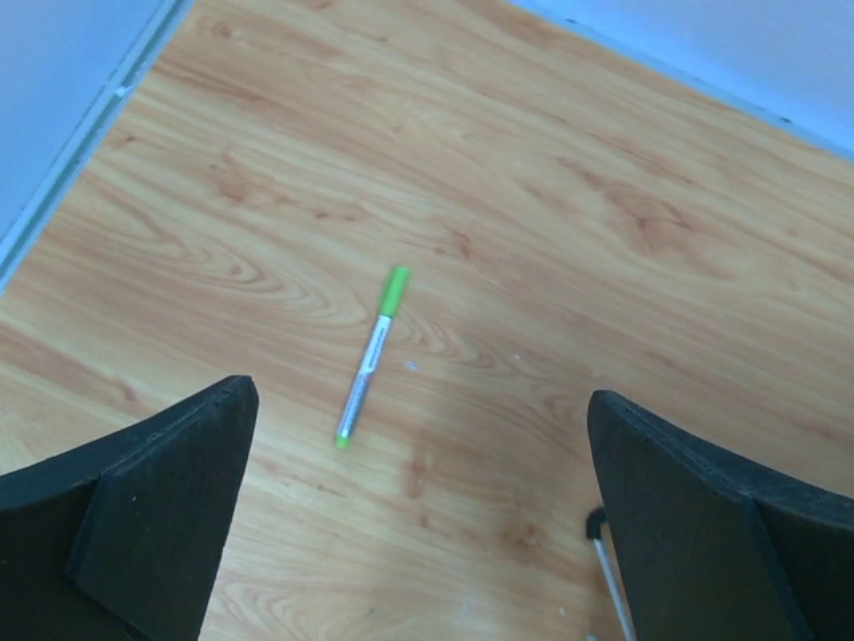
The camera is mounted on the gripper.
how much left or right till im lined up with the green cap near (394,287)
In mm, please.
Left by 25 millimetres.

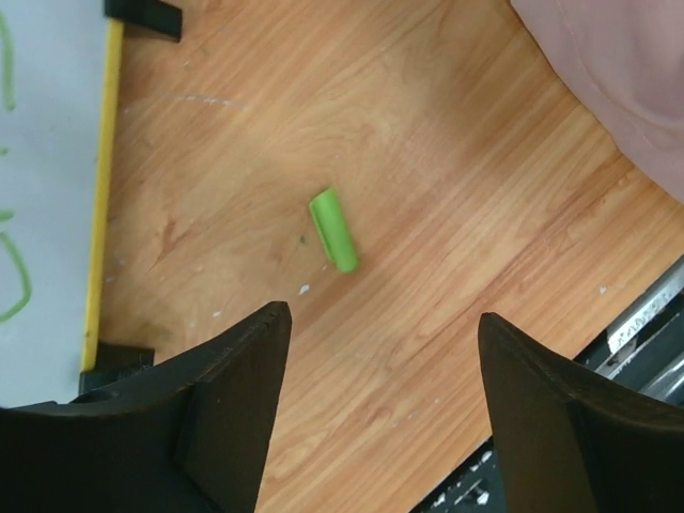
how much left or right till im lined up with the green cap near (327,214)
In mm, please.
Left by 28 millimetres.

